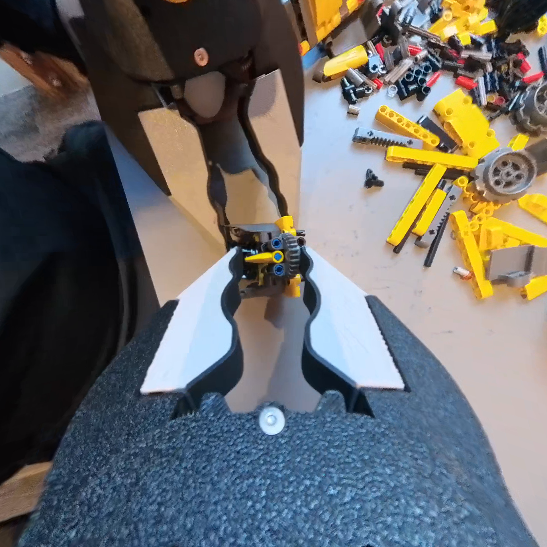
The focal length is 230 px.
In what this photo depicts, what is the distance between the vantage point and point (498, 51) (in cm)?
18.6

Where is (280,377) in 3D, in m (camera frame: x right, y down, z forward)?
(0.006, 0.085, 0.187)

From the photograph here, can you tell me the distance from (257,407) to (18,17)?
1.081 feet

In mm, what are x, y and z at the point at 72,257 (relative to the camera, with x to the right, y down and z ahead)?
(-200, -16, 229)

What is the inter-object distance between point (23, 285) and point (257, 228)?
19.8cm

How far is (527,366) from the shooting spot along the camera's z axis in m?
0.181

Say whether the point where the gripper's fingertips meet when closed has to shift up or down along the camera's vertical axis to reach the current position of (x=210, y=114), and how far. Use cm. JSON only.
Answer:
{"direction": "up", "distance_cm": 8.6}

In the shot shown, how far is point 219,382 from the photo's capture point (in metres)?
0.068

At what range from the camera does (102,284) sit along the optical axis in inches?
10.01

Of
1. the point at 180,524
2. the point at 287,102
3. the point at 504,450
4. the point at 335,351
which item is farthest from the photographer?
the point at 504,450

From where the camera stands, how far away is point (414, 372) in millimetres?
66

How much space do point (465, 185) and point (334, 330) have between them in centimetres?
18.9

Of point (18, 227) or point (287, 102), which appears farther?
point (18, 227)

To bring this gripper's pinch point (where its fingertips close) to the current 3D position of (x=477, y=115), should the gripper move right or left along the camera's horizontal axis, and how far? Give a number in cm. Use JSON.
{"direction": "right", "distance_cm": 16.3}

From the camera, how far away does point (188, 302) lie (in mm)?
91

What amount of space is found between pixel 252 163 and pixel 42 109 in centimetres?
131.3

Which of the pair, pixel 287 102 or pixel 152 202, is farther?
pixel 152 202

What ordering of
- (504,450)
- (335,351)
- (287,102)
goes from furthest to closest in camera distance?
1. (504,450)
2. (287,102)
3. (335,351)

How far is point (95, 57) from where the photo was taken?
3.79 inches

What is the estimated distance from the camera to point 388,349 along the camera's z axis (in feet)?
0.240

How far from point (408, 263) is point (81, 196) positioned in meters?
0.370

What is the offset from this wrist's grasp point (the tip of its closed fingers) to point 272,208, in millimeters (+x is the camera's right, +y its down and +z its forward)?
(0, -41, 41)

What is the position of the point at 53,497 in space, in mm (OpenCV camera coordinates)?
(-42, 43, 43)

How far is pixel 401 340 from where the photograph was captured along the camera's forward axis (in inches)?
3.00

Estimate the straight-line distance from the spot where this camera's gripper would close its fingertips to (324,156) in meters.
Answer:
0.105

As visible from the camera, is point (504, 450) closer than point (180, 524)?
No

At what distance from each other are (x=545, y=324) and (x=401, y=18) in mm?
274
